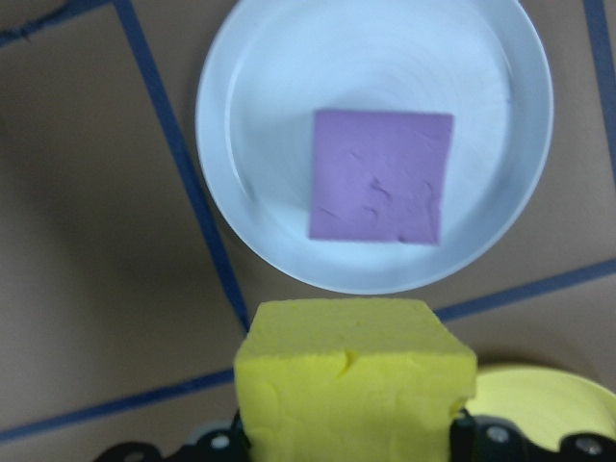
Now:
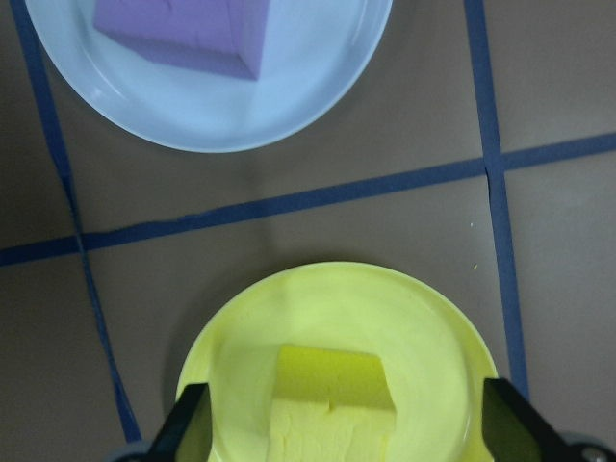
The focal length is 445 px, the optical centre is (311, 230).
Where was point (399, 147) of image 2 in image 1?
[546, 255]
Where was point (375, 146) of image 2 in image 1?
[522, 257]
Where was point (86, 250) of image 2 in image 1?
hidden
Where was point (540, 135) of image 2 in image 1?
out of view
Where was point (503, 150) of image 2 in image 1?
out of view
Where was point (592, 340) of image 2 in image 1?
out of view
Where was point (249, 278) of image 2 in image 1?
hidden
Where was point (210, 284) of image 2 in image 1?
hidden
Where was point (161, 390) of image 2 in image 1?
out of view
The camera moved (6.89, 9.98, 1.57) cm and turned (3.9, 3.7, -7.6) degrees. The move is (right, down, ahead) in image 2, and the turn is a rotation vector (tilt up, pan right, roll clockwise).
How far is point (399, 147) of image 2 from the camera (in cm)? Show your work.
Match in image 1: (546, 255)
Lens distortion: small
Corrected for the turn = (546, 255) rotated by (-3.9, -3.7, 7.6) degrees = (505, 313)
Shift in y = 313 - 147 = 166 px
Pixels from centre = 313 - 230 = 83 px
Depth = (focal length * move down - pixels from centre * move ahead) / shift = (445 * 9.98 - 83 * 1.57) / 166 = (4441.1 - 130.31) / 166 = 4310.79 / 166 = 26.0 cm
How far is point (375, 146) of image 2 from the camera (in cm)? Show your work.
Match in image 1: (522, 257)
Lens distortion: small
Corrected for the turn = (522, 257) rotated by (-3.9, -3.7, 7.6) degrees = (482, 312)
Shift in y = 312 - 146 = 166 px
Pixels from centre = 312 - 230 = 82 px
Depth = (focal length * move down - pixels from centre * move ahead) / shift = (445 * 9.98 - 82 * 1.57) / 166 = (4441.1 - 128.74) / 166 = 4312.36 / 166 = 26.0 cm
